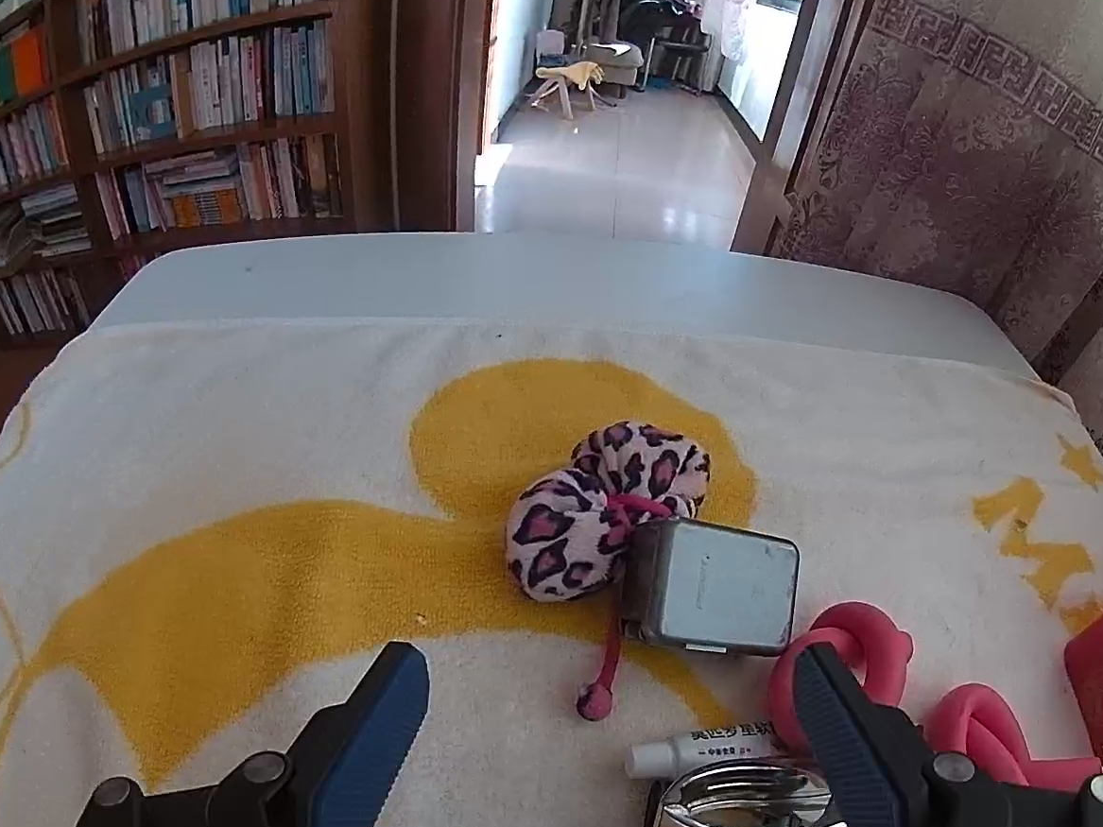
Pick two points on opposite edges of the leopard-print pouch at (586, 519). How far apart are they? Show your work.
Actual size ≈ 8.5 cm
Opposite edges: (512, 579), (689, 437)
Size in the image = √((689 - 512)² + (579 - 437)²) = 227 px
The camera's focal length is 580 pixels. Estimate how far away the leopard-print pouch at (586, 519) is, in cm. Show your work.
Depth = focal length · actual size / size in the image = 580 · 8.5 / 227 = 21.7 cm
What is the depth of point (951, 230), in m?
0.41
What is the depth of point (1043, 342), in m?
0.42
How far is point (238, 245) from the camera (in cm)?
37.0
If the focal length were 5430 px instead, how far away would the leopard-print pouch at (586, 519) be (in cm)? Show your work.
Depth = focal length · actual size / size in the image = 5430 · 8.5 / 227 = 203.3 cm
